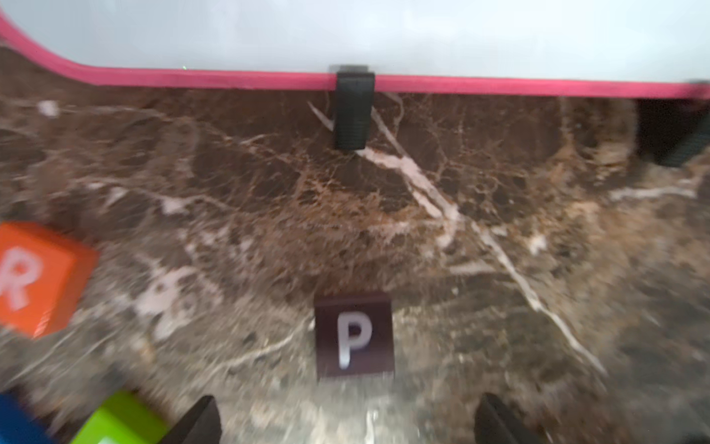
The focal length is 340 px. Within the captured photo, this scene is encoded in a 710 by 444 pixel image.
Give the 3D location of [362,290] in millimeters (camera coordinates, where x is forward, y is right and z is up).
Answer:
(143, 3, -27)

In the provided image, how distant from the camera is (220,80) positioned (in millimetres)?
115

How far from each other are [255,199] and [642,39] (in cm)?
15.1

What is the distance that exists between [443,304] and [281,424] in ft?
0.271

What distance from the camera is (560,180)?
0.155 m

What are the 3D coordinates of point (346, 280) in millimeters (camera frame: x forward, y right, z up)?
(143, -4, -23)

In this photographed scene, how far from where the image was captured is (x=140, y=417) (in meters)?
0.126

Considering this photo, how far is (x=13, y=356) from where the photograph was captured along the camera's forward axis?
0.128 metres

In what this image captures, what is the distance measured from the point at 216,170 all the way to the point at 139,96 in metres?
0.042

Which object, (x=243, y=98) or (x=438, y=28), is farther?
(x=243, y=98)

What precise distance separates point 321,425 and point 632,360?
0.465 feet

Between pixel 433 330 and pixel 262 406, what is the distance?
0.253 feet

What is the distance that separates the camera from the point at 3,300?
115 millimetres

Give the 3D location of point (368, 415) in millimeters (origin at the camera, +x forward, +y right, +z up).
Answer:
(142, 5, -76)

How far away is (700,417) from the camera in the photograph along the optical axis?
15.8 cm

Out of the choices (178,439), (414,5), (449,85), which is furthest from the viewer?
(449,85)

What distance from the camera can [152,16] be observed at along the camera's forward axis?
98 millimetres

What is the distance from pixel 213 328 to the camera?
13.6 cm

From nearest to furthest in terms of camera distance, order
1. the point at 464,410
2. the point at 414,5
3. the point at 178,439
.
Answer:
the point at 178,439 → the point at 414,5 → the point at 464,410

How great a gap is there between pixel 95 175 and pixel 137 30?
63 millimetres

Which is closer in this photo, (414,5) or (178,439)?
(178,439)

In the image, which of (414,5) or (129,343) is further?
(129,343)

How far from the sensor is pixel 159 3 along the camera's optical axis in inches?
3.76
